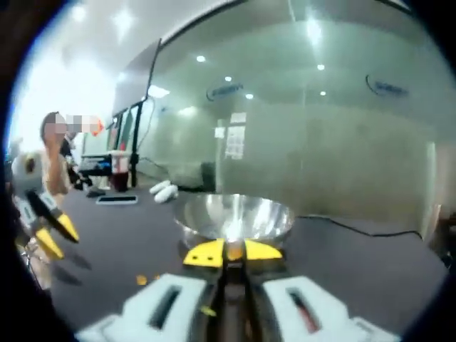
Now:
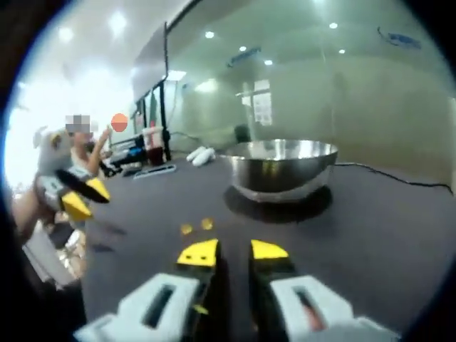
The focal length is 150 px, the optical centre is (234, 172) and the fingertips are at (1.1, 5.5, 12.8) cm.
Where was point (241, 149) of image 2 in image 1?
[199, 203]
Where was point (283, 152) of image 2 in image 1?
[241, 213]
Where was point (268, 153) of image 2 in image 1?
[224, 213]
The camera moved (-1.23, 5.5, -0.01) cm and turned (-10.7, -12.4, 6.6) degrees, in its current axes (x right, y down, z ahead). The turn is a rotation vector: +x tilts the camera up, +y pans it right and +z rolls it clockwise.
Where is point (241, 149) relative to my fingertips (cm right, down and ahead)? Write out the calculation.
Same point in image 1: (199, 203)
Lens distortion: small
Corrected for the turn = (199, 203) rotated by (10.7, 12.4, -6.6) degrees = (235, 176)
Disparity in y = 176 - 149 = 27 px
Pixels from centre = 176 - 172 = 4 px
Depth = (focal length × move down - pixels from centre × move ahead) / disparity = (150 × 5.5 - 4 × (-0.01)) / 27 = (825 - (-0.04)) / 27 = 825.04 / 27 = 30.6 cm
Right of the camera = (x - centre x) × depth / focal length = (241 - 234) × 30.6 / 150 = 1.4 cm
Down from the camera = (y - centre y) × depth / focal length = (149 - 172) × 30.6 / 150 = -4.7 cm
From the fingertips = (right, down, depth) - fingertips = (1.4, -4.7, 30.6) - (1.1, 5.5, 12.8) = (0.3, -10.2, 17.8) cm
Between the fingers? no
